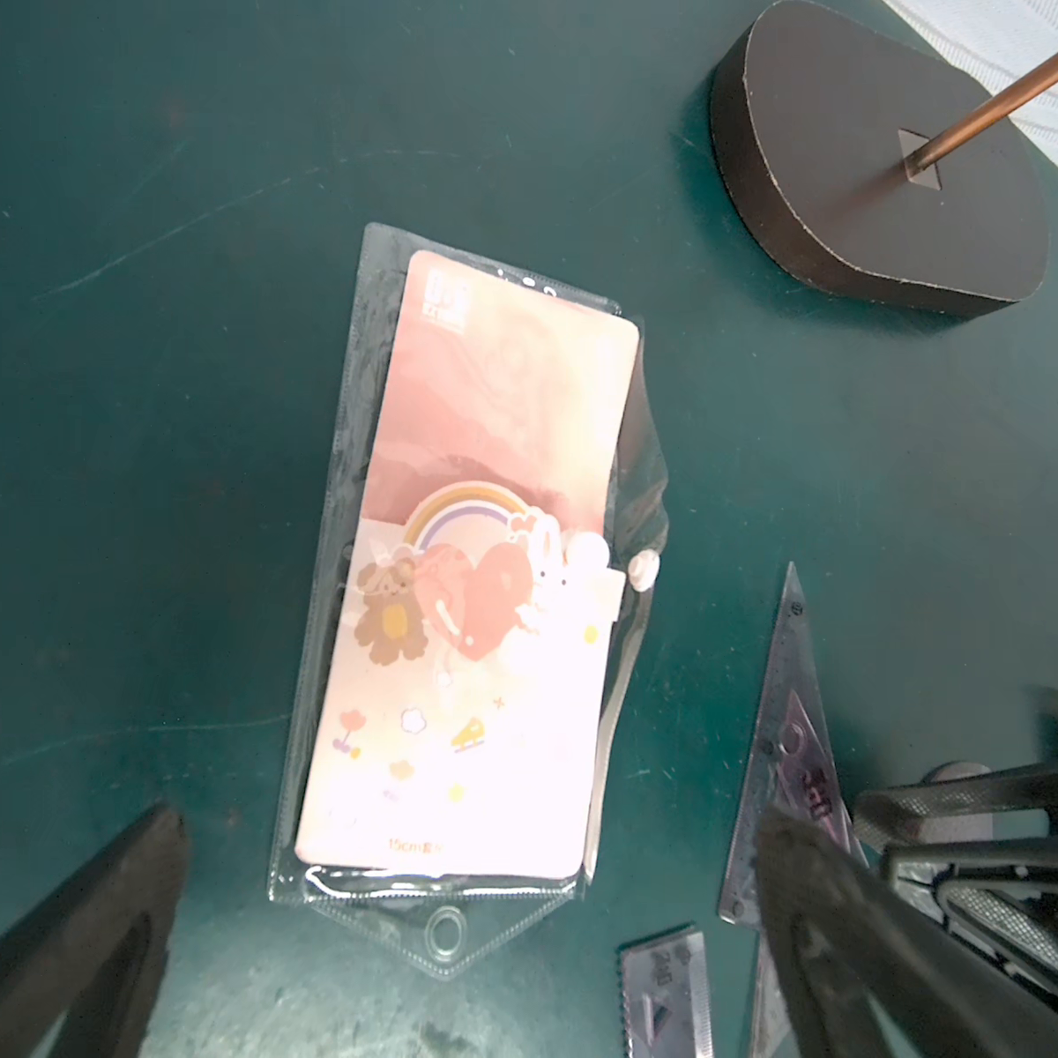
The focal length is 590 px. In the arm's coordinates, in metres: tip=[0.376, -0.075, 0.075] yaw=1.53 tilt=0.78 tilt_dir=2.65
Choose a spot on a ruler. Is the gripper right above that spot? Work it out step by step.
Ruler: pixel (666, 986)
Spot straight below the gripper: (384, 783)
Offset right in the picture ~ 0.090 m
Offset up in the picture ~ -0.060 m
Picture right, in the arm's axes = (cos(yaw), sin(yaw)) = (cos(1.53), sin(1.53)) = (0.041, 0.999)
Picture up, in the arm's axes = (-sin(yaw), cos(yaw)) = (-0.999, 0.041)
Move = offset right * picture right + offset up * picture up = 0.090 * (0.041, 0.999) + (-0.060) * (-0.999, 0.041) = (0.064, 0.087) m
New position = tip + move = (0.376, -0.075) + (0.064, 0.087) = (0.440, 0.012) m
Length of the move = sqrt(0.064**2 + 0.087**2) = 0.108 m
Lined up (within 0.02 m)? 0.108 >= 0.02, so no
